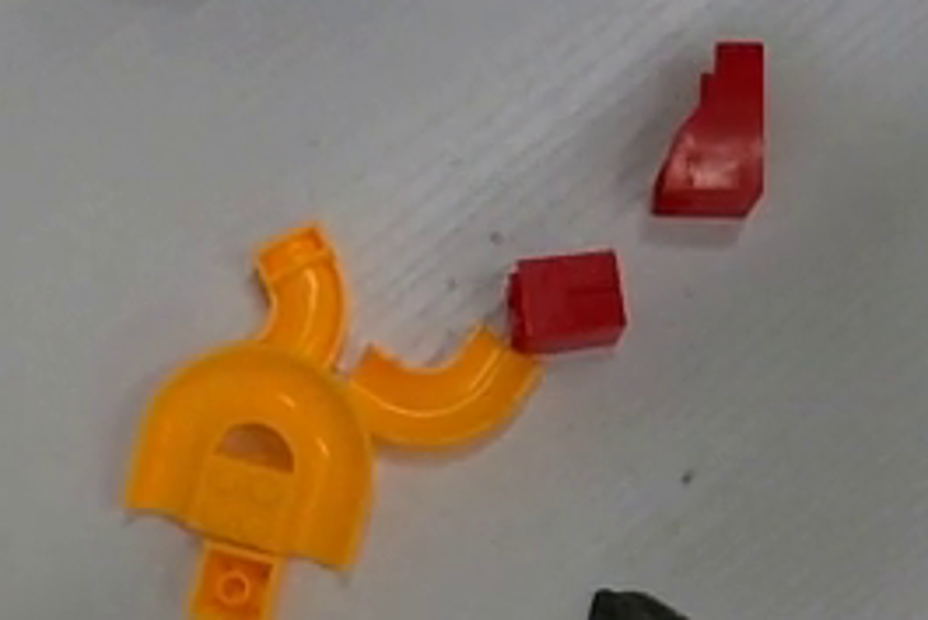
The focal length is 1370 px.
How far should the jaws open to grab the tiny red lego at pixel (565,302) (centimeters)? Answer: Probably around 2.2 centimeters.
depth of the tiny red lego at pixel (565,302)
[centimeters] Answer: The depth is 26.7 centimeters.
